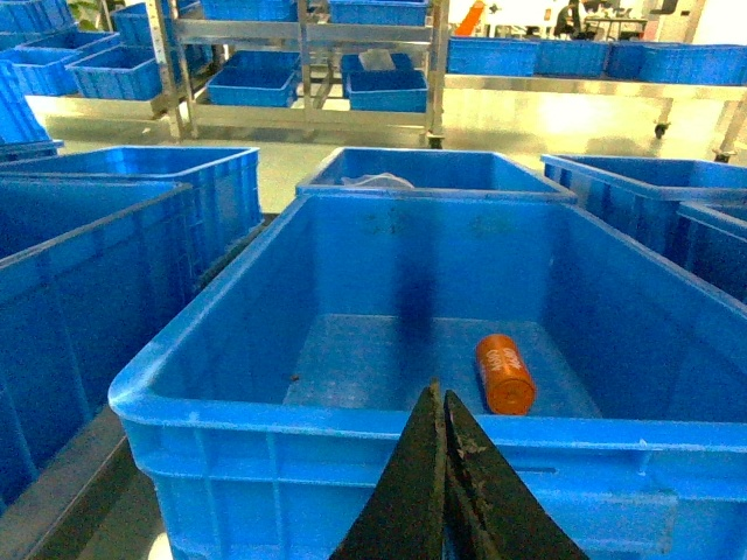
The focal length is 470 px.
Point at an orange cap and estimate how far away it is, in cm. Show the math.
Pixel: (504, 371)
Edge pixels: (482, 381), (528, 369)
Span in pixels = √((528 - 482)² + (381 - 369)²) = 48 px
Actual span ≈ 4.2 cm
Depth = focal length × actual span / span in pixels = 470 × 4.2 / 48 = 41.1 cm
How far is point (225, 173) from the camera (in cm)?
80.7
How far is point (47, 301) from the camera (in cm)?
34.5
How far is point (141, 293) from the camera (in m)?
0.49
